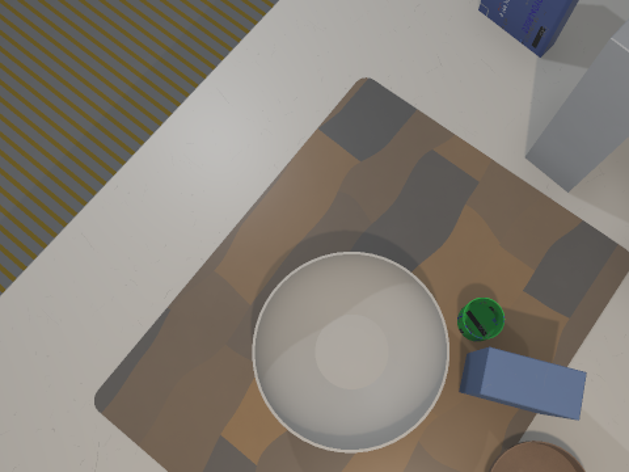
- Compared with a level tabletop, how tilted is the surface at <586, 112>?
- approx. 90°
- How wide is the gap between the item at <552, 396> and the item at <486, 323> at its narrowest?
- approx. 1.3 cm
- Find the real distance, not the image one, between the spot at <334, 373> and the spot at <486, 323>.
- approx. 15.7 cm
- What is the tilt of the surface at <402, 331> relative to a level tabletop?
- approx. 33°
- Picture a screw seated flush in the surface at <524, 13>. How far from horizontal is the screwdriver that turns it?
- approx. 0°
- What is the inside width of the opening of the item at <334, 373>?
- approx. 17.0 cm
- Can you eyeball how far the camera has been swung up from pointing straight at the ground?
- approx. 15°
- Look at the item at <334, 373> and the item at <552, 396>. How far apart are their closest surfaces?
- approx. 2.2 cm
